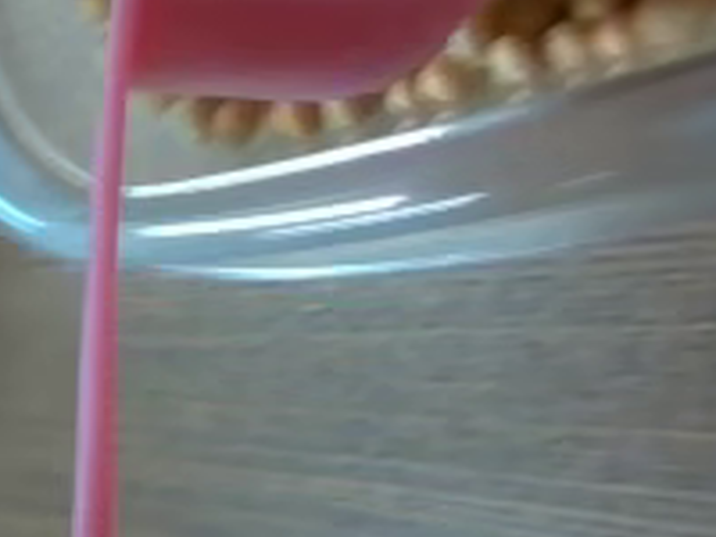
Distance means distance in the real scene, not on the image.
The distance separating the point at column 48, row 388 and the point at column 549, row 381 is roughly 13.0 cm.
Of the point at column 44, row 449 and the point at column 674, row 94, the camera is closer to the point at column 674, row 94.
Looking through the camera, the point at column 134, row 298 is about 24.8 cm away.
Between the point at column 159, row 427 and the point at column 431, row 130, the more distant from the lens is the point at column 159, row 427.
